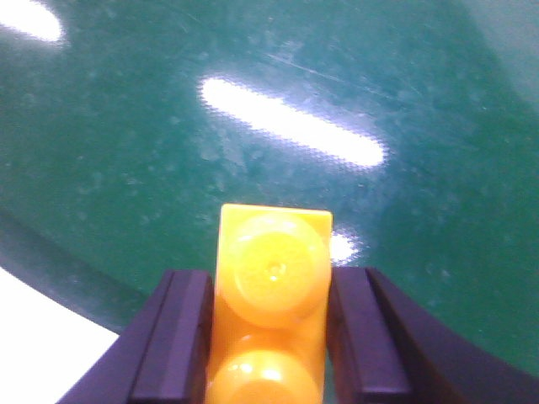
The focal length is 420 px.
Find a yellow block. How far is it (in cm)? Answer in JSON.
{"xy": [274, 267], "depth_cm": 10.0}
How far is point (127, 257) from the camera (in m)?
0.307
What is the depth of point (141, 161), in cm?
34.1
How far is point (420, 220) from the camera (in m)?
0.347
